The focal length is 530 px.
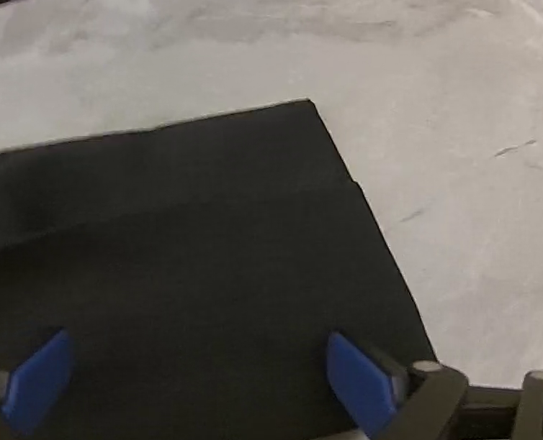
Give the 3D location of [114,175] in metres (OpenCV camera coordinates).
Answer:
(-0.063, -0.018, 0.213)

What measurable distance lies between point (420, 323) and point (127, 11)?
9.94 inches

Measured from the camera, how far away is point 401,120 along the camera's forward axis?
0.240 meters

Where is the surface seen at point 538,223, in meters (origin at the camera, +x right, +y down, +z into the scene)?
(0.110, 0.002, 0.204)

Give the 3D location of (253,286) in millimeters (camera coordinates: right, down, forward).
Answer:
(-5, 20, 163)

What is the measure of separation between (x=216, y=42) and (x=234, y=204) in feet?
0.448

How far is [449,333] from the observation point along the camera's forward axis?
17.5 cm

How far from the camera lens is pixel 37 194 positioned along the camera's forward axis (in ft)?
0.682

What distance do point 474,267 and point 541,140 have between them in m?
0.086

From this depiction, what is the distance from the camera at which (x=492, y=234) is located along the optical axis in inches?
7.93

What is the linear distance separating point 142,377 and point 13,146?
0.151 metres

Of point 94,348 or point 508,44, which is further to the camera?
point 508,44

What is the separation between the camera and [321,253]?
17.8 cm

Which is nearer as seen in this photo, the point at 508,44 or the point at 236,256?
the point at 236,256

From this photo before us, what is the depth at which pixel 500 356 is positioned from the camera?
0.170 meters

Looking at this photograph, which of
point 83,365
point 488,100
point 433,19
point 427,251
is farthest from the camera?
point 433,19

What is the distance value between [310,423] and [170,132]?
0.144 meters

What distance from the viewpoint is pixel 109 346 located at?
0.149m

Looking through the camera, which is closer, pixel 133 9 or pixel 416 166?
pixel 416 166

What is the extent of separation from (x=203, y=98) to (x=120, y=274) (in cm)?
11.7

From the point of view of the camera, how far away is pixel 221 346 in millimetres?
151

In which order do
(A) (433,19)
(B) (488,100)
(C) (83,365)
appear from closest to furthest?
(C) (83,365)
(B) (488,100)
(A) (433,19)

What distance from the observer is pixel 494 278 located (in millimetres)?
189
